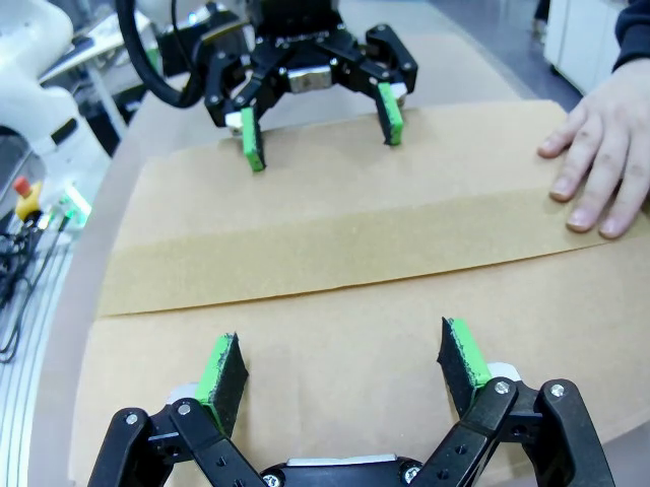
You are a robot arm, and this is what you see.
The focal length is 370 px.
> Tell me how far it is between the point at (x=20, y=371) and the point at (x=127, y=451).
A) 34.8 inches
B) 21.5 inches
B
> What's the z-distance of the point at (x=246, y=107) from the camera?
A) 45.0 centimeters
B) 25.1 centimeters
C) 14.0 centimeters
B
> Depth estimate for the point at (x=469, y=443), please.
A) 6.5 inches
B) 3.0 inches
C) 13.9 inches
B
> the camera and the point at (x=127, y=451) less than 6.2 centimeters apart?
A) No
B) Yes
A
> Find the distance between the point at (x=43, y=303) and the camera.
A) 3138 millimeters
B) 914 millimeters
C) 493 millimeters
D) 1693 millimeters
C
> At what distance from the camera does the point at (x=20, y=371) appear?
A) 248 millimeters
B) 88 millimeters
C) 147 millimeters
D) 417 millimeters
D
